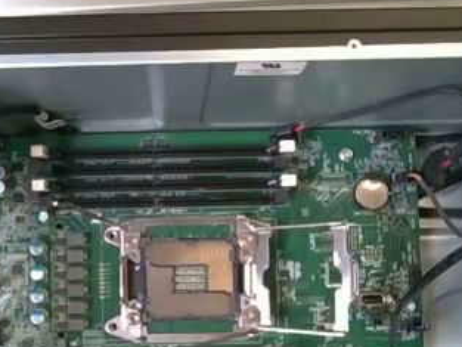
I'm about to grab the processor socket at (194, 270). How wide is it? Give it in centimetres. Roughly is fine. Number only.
9
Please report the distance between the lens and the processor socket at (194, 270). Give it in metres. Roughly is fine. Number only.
0.36
